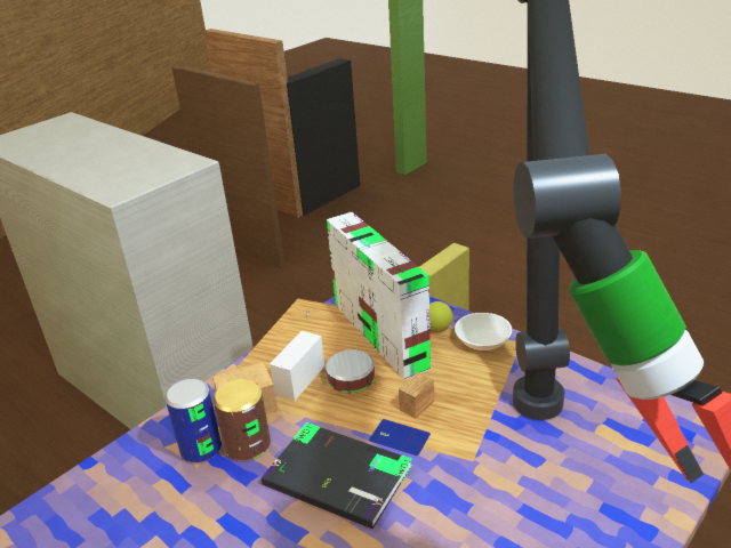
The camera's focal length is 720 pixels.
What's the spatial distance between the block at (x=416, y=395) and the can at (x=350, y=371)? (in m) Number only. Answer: 0.14
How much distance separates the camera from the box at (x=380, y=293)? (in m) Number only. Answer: 1.24
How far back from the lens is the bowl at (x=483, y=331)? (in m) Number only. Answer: 1.36
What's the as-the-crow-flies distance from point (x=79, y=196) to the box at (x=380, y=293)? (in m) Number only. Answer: 1.07
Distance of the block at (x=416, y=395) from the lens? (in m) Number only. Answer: 1.16
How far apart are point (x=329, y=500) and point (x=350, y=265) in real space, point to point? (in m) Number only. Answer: 0.46
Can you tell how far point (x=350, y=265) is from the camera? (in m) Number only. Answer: 1.33
